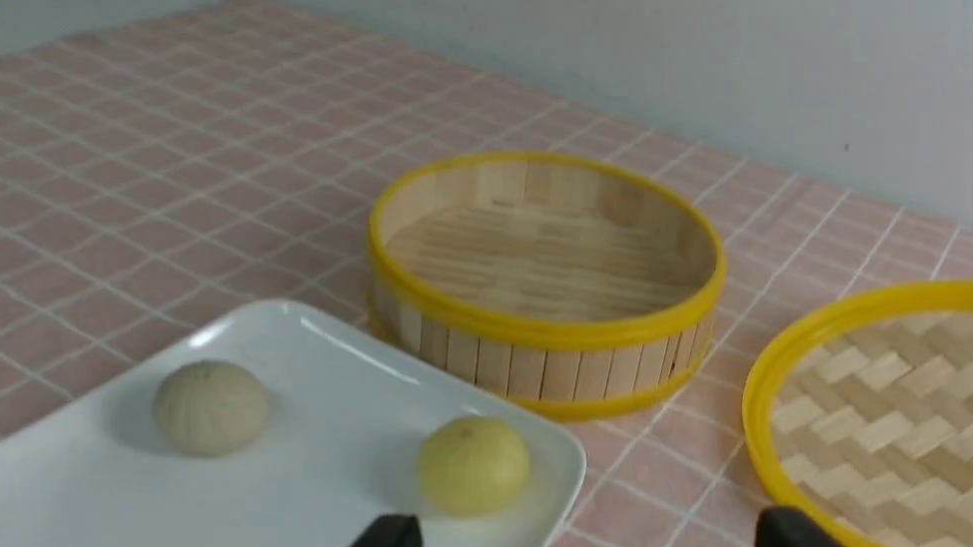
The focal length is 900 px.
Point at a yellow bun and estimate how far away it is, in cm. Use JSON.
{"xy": [473, 460], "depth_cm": 42.3}
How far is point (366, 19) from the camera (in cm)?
102.2
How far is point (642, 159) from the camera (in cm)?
81.7
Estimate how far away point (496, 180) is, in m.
0.647
